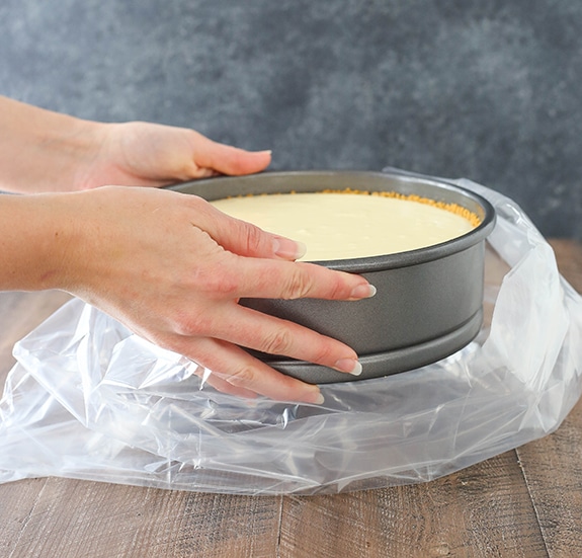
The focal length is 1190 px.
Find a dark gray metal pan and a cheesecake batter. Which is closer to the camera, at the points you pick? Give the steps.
Dark gray metal pan: at (402, 281), depth ≈ 70.8 cm
Cheesecake batter: at (351, 221), depth ≈ 87.2 cm
Compare the depths: 70.8 < 87.2
Closer: dark gray metal pan
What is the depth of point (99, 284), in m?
0.648
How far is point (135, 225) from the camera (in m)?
0.644
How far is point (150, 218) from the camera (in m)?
0.648
